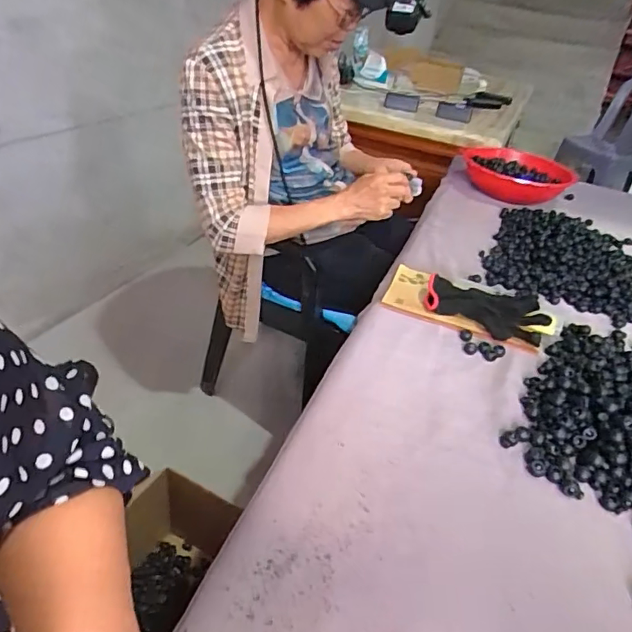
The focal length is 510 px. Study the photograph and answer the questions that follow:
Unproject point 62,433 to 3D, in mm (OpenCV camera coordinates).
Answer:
(-145, 68, 291)

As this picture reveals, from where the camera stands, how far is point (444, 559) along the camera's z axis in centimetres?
40.7

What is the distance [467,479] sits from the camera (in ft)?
1.552

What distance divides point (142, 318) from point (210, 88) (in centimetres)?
93.9

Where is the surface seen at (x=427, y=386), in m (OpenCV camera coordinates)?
(0.125, 0.079, 0.568)

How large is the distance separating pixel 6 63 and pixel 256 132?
0.580m

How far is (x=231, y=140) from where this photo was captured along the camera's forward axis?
83.8 centimetres

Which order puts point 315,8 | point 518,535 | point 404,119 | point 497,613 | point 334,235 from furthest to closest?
1. point 404,119
2. point 334,235
3. point 315,8
4. point 518,535
5. point 497,613

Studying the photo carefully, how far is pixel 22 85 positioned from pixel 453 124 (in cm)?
150.2

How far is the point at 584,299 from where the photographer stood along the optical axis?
2.698 feet

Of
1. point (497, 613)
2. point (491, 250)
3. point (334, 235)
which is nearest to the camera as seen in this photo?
point (497, 613)

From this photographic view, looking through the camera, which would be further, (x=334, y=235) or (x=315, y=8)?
(x=334, y=235)

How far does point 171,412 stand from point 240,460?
209 mm

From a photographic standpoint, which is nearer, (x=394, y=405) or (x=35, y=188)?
(x=394, y=405)

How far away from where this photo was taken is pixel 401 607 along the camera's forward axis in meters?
0.369

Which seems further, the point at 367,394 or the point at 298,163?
the point at 298,163

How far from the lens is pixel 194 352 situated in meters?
1.583

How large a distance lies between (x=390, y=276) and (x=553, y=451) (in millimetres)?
380

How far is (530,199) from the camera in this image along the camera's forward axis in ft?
3.730

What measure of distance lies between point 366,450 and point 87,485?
25.9 centimetres

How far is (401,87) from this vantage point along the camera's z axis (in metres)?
2.351

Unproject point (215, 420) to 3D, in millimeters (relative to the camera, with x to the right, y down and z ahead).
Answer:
(-247, 257, 1249)

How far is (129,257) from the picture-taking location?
1.489 metres
